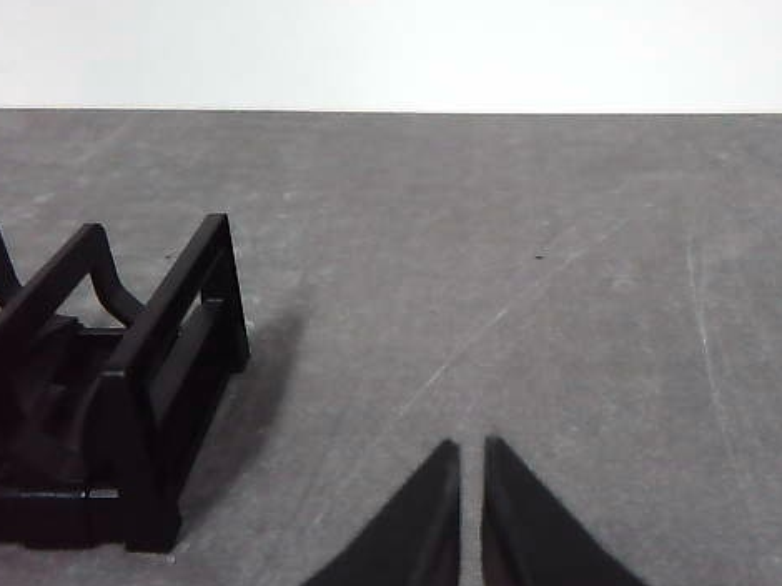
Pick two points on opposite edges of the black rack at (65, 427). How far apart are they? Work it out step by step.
Physical size ≈ 13.1 cm
Edges: (86, 225), (86, 545)
Size in the image = 545 − 225 = 320 px
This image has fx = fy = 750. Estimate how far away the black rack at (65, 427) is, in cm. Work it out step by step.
Distance from the camera = focal length × physical size ÷ size in the image = 750 × 13.1 ÷ 320 = 30.7 cm
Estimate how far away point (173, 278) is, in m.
0.286
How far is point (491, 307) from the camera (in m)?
0.419
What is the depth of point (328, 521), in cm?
28.3
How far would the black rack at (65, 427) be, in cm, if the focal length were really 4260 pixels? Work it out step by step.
Distance from the camera = focal length × physical size ÷ size in the image = 4260 × 13.1 ÷ 320 = 174.4 cm
